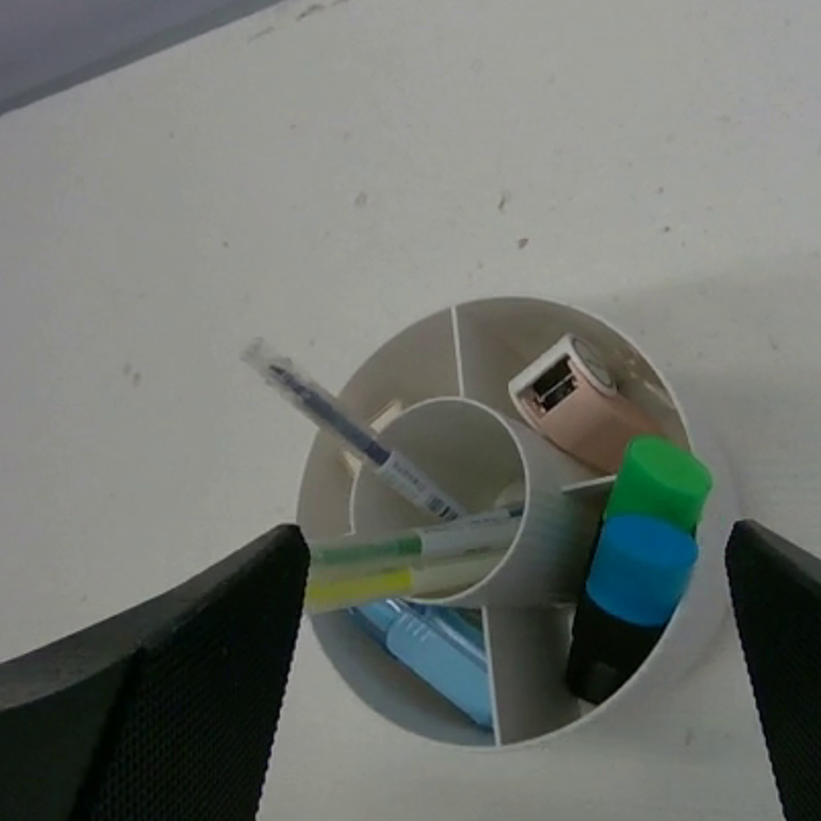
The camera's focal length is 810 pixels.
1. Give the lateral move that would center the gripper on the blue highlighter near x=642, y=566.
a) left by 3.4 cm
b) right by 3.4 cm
b)
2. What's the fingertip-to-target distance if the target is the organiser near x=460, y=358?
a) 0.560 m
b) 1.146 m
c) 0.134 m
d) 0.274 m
c)
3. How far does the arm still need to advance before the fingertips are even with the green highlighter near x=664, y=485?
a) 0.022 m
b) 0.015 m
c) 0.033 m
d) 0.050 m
d)
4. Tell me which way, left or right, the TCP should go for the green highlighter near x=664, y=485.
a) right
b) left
a)
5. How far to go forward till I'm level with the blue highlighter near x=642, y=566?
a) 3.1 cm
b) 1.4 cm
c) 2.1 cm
a)
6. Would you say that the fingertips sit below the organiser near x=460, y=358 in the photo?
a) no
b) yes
b)
